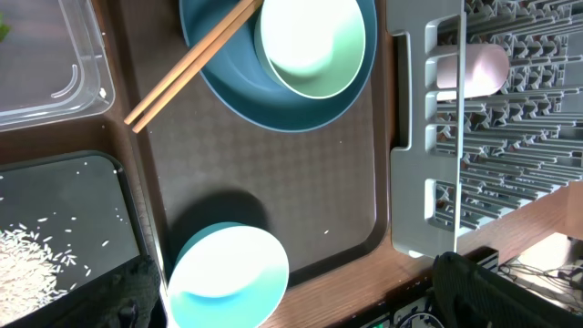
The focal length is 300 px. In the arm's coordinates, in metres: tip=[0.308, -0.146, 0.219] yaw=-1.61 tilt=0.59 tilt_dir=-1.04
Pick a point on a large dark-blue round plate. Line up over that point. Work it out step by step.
Large dark-blue round plate: pixel (284, 112)
Going straight down, the gripper lands at: (179, 166)
Offset right in the image ~ 0.107 m
Offset up in the image ~ 0.054 m
Image right, in the arm's axes = (cos(yaw), sin(yaw)) = (cos(-1.61), sin(-1.61)) = (-0.039, -0.999)
Image up, in the arm's axes = (-sin(yaw), cos(yaw)) = (0.999, -0.039)
Move = offset right * image right + offset up * image up = 0.107 * (-0.039, -0.999) + 0.054 * (0.999, -0.039) = (0.050, -0.109) m
Target = tip + move = (0.308, -0.146) + (0.050, -0.109) = (0.358, -0.255) m
Distance to move = sqrt(0.050**2 + (-0.109)**2) = 0.120 m
Already lined up (within 0.02 m)? 0.120 >= 0.02, so no
